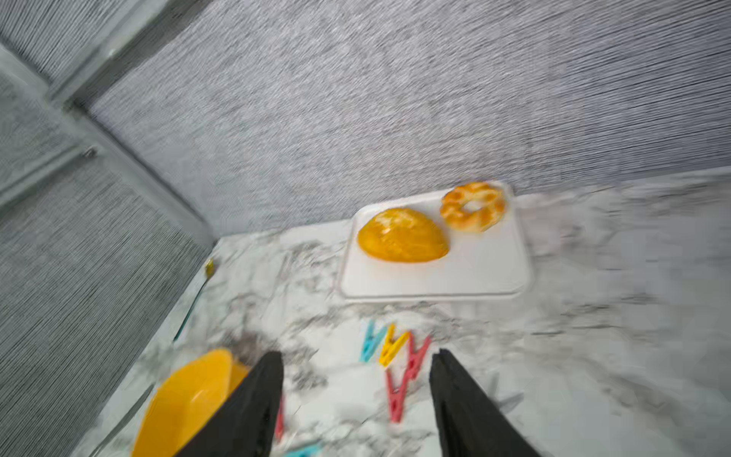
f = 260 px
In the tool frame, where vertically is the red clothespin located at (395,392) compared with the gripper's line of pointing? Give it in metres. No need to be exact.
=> Down: 0.24 m
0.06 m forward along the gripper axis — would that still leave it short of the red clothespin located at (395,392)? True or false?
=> True
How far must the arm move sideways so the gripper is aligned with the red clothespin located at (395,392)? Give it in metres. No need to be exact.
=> Right: 0.05 m
